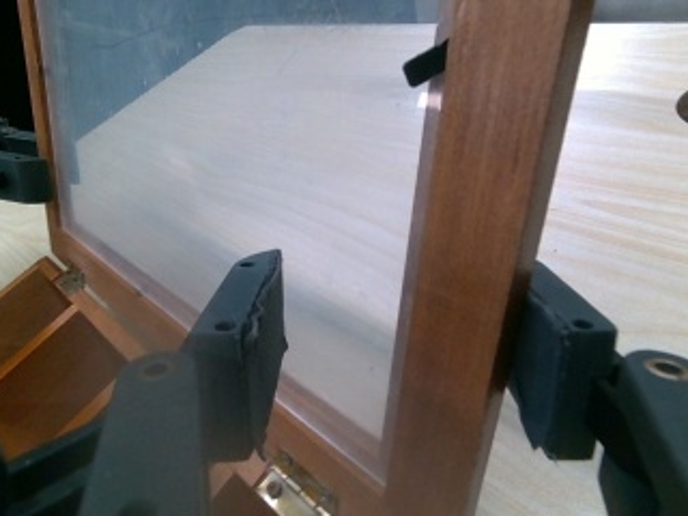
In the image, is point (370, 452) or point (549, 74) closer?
point (549, 74)

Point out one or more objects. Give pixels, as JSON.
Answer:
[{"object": "pane", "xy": [244, 162]}]

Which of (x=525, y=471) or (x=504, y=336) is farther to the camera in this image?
(x=525, y=471)

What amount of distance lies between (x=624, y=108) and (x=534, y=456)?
8.14 inches

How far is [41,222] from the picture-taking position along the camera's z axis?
1.364 ft

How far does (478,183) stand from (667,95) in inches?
10.14

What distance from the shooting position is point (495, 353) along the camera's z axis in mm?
77

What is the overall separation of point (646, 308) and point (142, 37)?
215 mm

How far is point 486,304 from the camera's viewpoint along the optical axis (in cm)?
7.6

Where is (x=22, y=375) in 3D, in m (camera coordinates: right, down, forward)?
(-0.144, 0.052, 0.207)

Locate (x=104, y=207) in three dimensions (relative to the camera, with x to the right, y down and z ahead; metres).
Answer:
(-0.107, -0.023, 0.208)

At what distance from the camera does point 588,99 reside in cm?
27.8

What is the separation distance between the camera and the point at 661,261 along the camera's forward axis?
19.2 centimetres

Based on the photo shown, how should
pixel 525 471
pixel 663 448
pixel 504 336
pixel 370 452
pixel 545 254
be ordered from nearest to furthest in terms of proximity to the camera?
pixel 663 448 < pixel 504 336 < pixel 370 452 < pixel 525 471 < pixel 545 254

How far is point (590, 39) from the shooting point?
0.32 meters

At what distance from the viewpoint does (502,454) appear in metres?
0.16

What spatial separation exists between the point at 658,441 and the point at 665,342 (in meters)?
0.14

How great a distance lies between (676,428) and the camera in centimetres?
5.4
